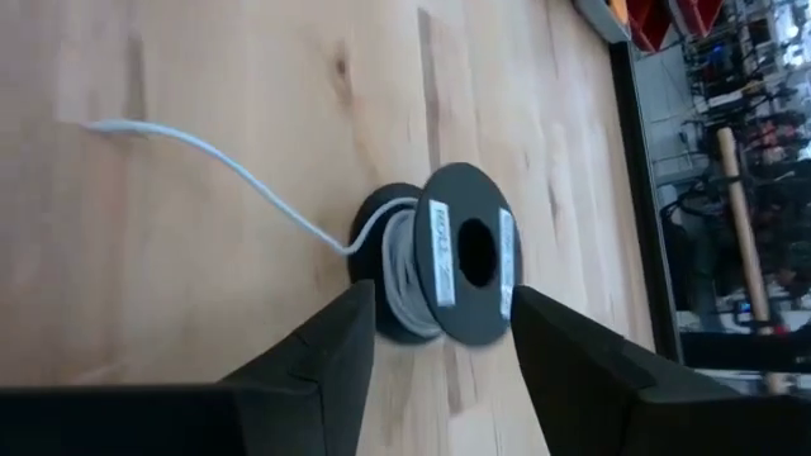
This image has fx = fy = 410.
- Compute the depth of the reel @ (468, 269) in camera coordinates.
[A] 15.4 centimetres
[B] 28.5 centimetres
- A
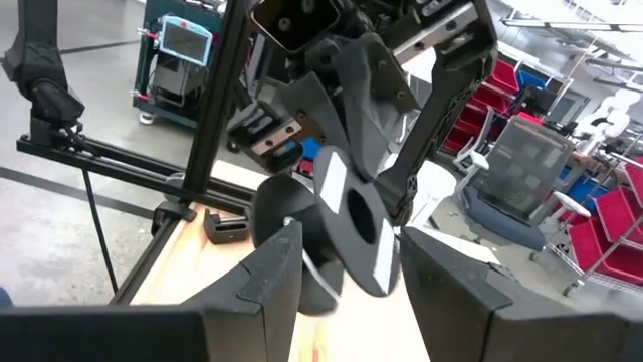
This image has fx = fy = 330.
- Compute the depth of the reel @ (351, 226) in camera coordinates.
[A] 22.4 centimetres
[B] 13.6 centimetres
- B
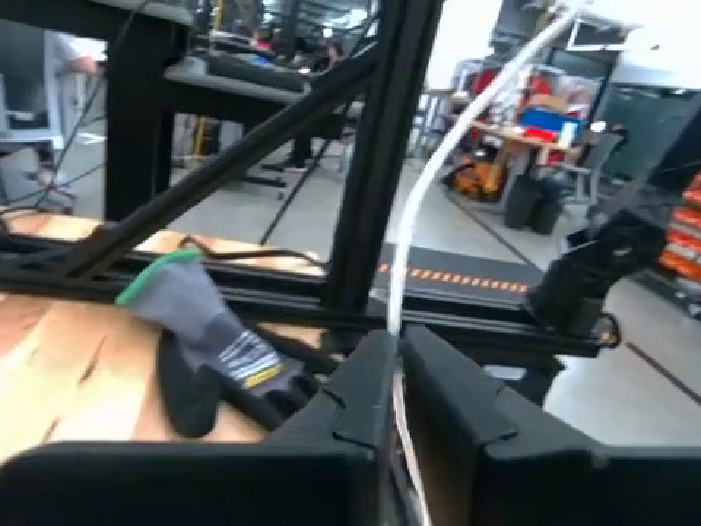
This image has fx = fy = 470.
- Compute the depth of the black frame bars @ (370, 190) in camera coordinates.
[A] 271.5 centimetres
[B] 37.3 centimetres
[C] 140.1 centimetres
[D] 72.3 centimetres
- B
